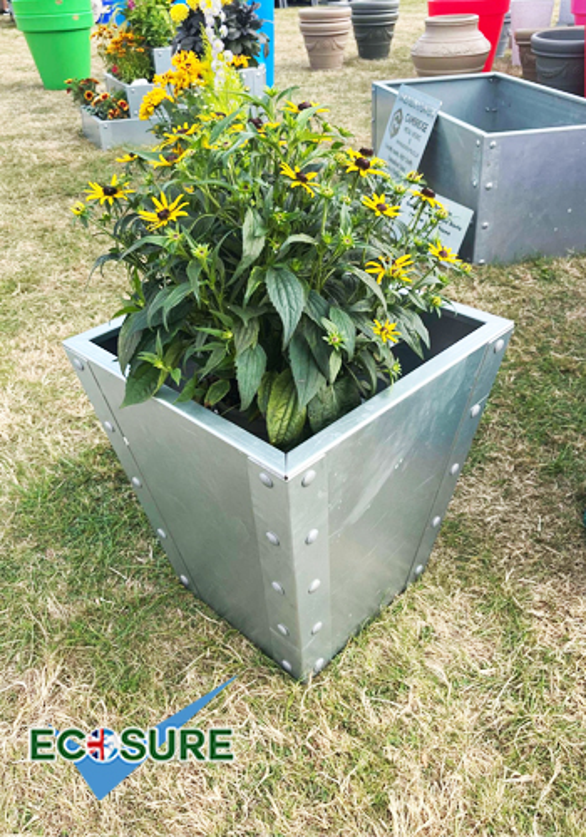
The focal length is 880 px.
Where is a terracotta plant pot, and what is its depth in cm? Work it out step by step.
Location: (451, 46)
Edge pixels: (412, 57), (488, 39)
Span in the image = √((488 − 412)² + (57 − 39)²) = 78 px
Real span ≈ 38.0 cm
Depth = focal length × real span ÷ span in the image = 880 × 38.0 ÷ 78 = 428.7 cm
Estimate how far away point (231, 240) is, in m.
1.317
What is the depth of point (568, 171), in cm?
277.4
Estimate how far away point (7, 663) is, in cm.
175.3
